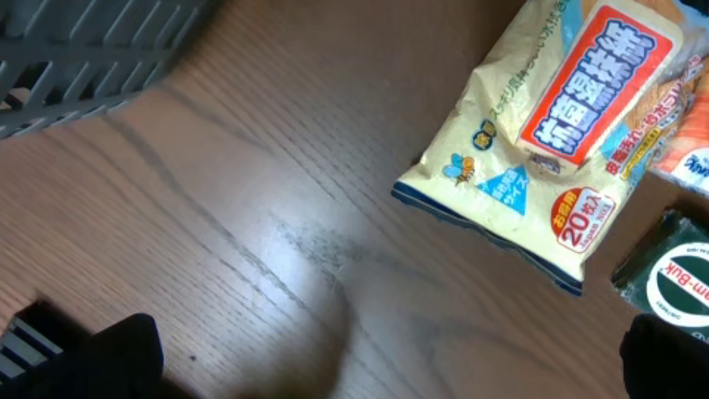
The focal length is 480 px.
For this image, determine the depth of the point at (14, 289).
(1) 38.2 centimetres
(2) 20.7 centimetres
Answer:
(1)
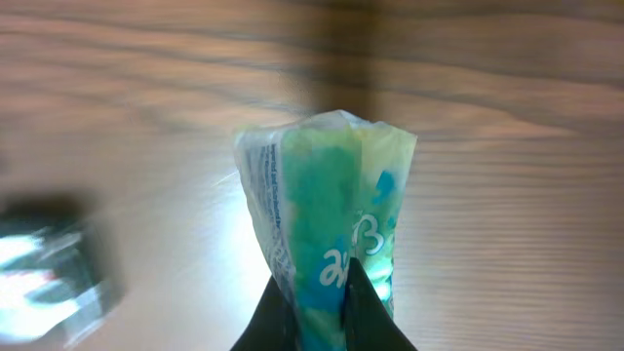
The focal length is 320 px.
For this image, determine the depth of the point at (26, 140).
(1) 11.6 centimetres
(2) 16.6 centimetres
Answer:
(2)
